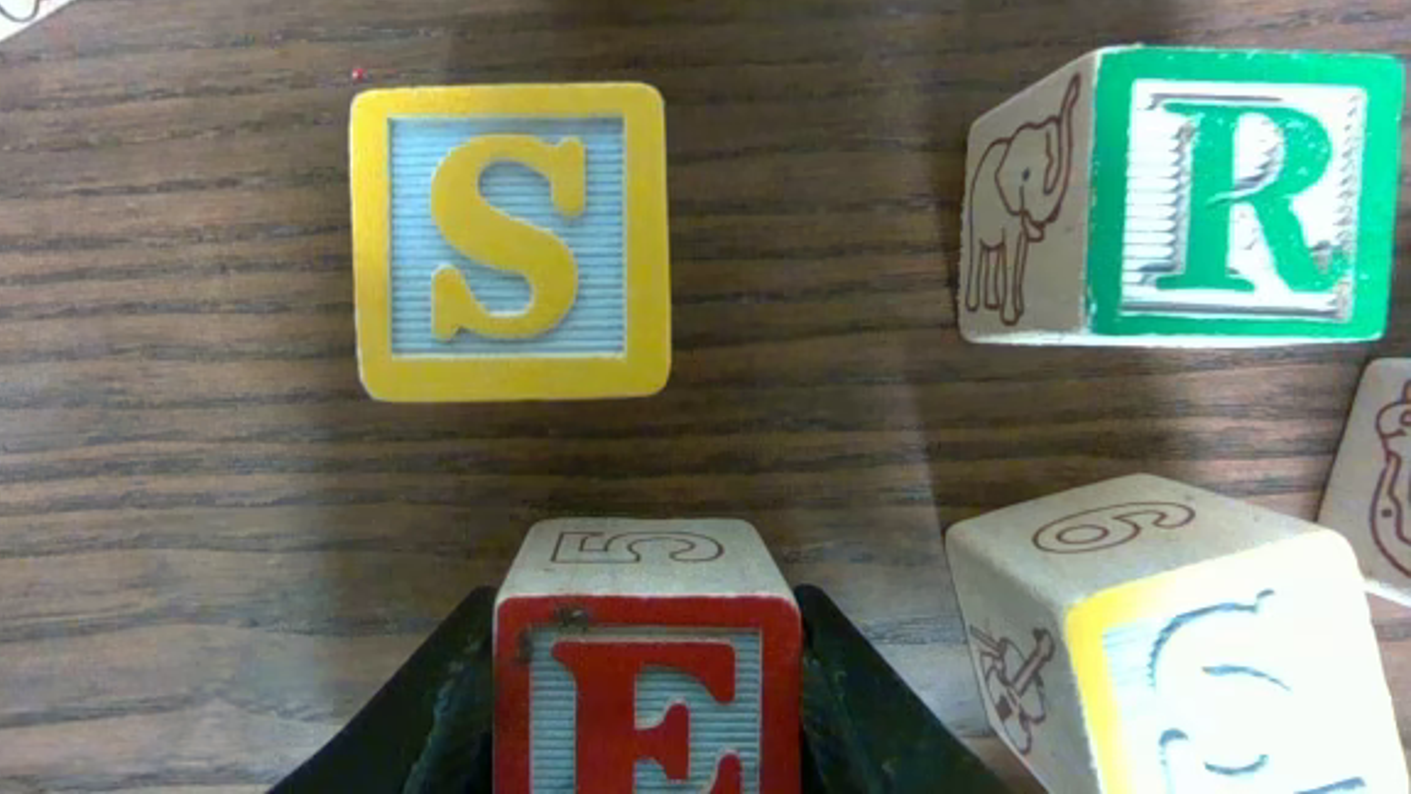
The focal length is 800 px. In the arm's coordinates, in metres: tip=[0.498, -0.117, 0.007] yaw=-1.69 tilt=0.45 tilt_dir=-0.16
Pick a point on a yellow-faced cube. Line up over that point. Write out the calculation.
Yellow-faced cube: pixel (505, 172)
Spot straight below the gripper: (625, 635)
Gap right in the image ≈ -0.012 m
Gap up in the image ≈ 0.051 m
Image right, in the arm's axes = (cos(yaw), sin(yaw)) = (cos(-1.69), sin(-1.69)) = (-0.119, -0.993)
Image up, in the arm's axes = (-sin(yaw), cos(yaw)) = (0.993, -0.119)
Move = gap right * image right + gap up * image up = -0.012 * (-0.119, -0.993) + 0.051 * (0.993, -0.119) = (0.052, 0.006) m
New position = tip + move = (0.498, -0.117) + (0.052, 0.006) = (0.550, -0.111) m
Length of the move = sqrt(0.052^2 + 0.006^2) = 0.052 m
Lined up before moving (within 0.02 m)? 0.052 >= 0.02, so no
